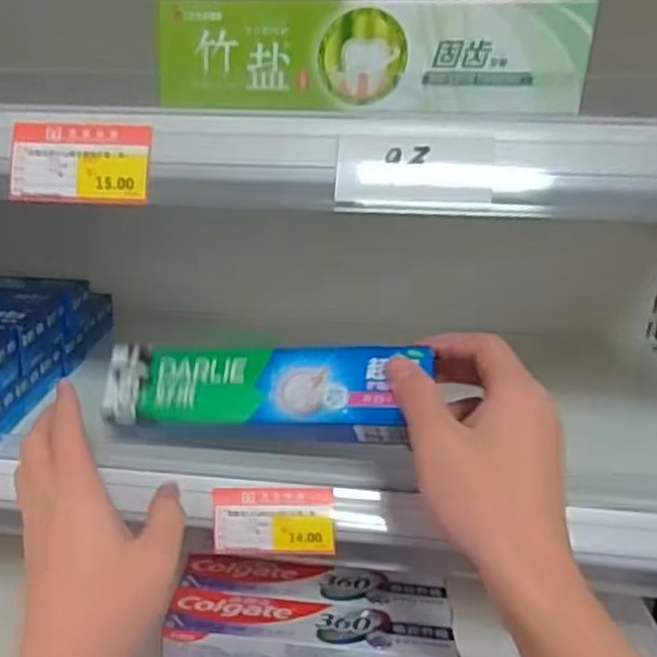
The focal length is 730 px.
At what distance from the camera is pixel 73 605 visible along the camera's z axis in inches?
11.49

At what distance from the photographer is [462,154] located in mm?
353

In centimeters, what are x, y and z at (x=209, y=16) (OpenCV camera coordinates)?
(-6.0, -15.2, 37.1)

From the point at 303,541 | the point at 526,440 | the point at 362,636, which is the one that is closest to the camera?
the point at 526,440

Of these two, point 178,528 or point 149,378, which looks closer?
point 178,528

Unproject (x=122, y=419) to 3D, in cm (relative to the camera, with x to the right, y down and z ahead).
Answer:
(-11.9, 5.3, 40.6)

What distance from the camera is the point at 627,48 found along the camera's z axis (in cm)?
72.4

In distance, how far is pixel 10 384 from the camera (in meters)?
0.439

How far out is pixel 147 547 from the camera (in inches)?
12.76

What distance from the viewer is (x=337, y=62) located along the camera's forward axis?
376 millimetres

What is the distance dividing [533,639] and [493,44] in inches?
10.58

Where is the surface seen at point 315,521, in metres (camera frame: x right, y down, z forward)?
(-0.008, 0.111, 0.411)

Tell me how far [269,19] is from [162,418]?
0.213 m

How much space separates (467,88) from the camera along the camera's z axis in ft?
1.239

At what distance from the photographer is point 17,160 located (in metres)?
0.348

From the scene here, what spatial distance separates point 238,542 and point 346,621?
12.9 cm

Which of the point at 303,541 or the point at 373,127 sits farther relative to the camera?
the point at 303,541

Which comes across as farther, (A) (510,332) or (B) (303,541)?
(A) (510,332)

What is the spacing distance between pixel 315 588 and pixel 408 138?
32.5 cm

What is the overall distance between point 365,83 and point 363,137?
0.042m

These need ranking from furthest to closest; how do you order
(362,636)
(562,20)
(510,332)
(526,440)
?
(510,332) > (362,636) > (562,20) > (526,440)

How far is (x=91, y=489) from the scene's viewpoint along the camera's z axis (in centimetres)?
32.8

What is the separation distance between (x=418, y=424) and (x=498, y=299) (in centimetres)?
48.7
